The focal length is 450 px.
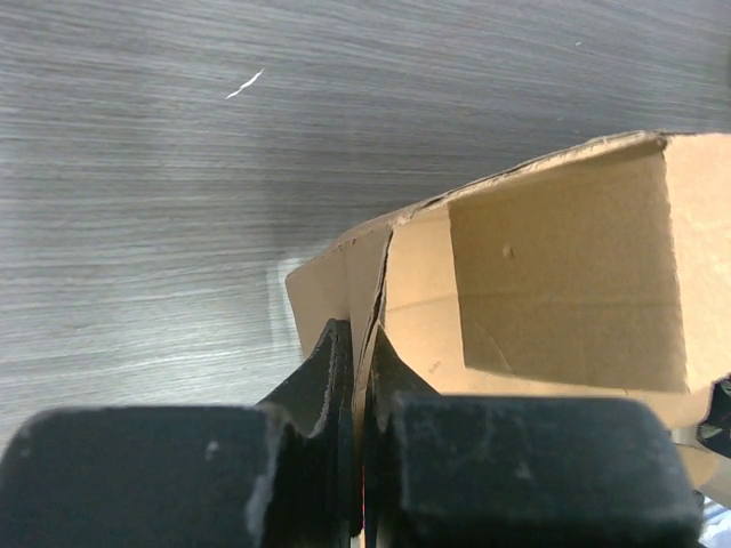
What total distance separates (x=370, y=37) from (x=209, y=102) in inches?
4.08

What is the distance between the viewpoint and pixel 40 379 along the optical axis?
21.9cm

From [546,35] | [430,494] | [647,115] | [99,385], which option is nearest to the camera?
[430,494]

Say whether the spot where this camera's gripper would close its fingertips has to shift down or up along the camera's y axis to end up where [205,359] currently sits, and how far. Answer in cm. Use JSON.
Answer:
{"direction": "down", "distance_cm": 2.8}

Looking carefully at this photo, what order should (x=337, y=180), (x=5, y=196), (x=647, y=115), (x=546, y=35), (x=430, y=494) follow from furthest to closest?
(x=647, y=115) > (x=546, y=35) > (x=337, y=180) > (x=5, y=196) > (x=430, y=494)

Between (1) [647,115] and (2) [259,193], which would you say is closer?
(2) [259,193]

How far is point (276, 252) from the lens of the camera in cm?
26.1

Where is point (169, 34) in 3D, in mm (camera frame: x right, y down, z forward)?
(-97, -120, 219)

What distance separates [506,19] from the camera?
0.304 m

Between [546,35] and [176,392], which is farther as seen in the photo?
[546,35]

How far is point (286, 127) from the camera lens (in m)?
0.252

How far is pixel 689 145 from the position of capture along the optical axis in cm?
10.7

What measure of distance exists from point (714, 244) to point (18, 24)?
0.896 feet

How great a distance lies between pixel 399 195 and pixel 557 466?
0.875ft

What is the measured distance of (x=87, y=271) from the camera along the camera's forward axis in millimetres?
221

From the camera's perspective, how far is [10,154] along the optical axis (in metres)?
0.200

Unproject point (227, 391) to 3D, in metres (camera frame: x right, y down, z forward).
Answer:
(-0.081, 0.067, 0.261)

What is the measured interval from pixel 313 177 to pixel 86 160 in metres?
0.115

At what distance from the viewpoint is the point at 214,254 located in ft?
0.805

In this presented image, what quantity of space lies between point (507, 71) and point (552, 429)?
33.0 cm

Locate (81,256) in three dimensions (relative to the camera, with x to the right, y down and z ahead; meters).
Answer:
(-0.140, -0.010, 0.218)

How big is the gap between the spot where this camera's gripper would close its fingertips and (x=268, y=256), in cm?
12.5

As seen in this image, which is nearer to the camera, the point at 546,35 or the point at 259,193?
the point at 259,193

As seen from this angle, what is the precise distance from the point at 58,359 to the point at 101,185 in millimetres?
89

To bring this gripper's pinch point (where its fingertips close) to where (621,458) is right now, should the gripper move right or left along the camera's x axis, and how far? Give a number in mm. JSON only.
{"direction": "right", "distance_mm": 22}

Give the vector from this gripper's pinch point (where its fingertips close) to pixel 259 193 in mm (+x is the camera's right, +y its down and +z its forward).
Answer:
(-56, -65, 102)

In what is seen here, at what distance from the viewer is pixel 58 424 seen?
1.29 inches
